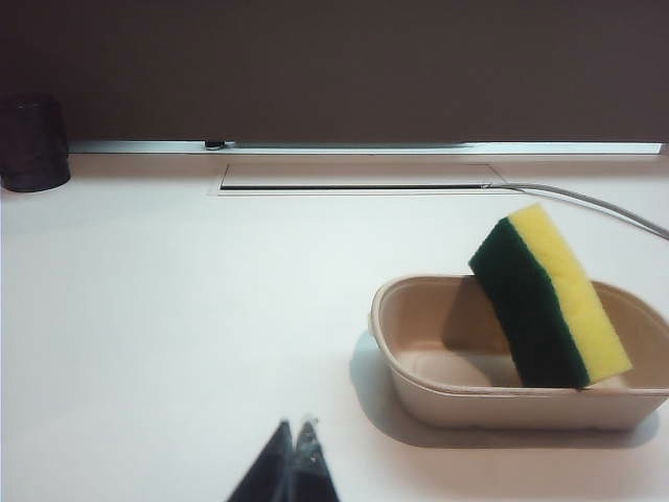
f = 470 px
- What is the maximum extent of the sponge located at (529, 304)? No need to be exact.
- 0.10 metres.
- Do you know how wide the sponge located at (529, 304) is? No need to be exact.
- 0.06 metres.
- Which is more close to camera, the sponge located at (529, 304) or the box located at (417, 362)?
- The sponge.
